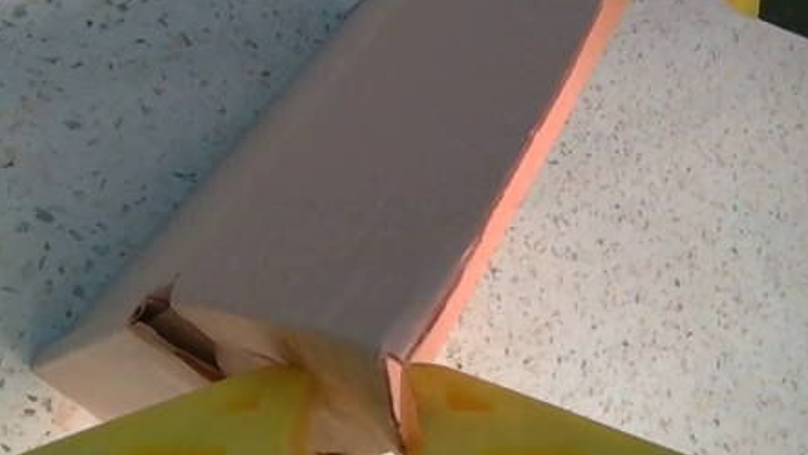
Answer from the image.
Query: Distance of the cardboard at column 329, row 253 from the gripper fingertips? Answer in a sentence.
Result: The straight-line distance between the gripper tips and the cardboard at column 329, row 253 is 25 millimeters.
